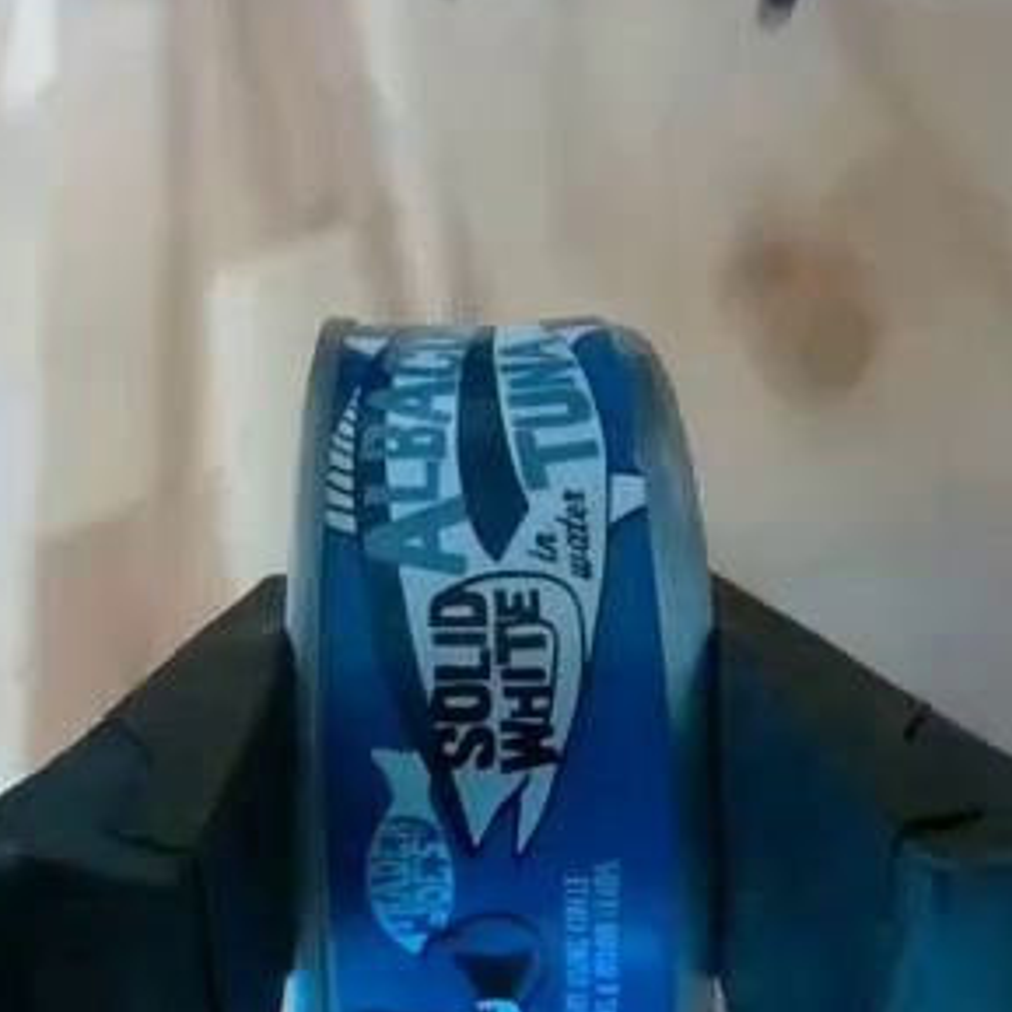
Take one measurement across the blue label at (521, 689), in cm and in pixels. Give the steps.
True size: about 2.5 cm
Edge pixels: (320, 698), (663, 684)
Size in the image = sqrt((663 - 320)^2 + (698 - 684)^2) = 343 px
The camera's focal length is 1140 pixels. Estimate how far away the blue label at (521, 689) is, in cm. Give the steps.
Distance from the camera = focal length * true size / size in the image = 1140 * 2.5 / 343 = 8.3 cm
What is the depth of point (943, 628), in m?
0.153
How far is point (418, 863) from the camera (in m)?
0.081
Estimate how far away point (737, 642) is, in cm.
8.6
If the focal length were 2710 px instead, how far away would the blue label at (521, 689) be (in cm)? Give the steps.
Distance from the camera = focal length * true size / size in the image = 2710 * 2.5 / 343 = 19.8 cm
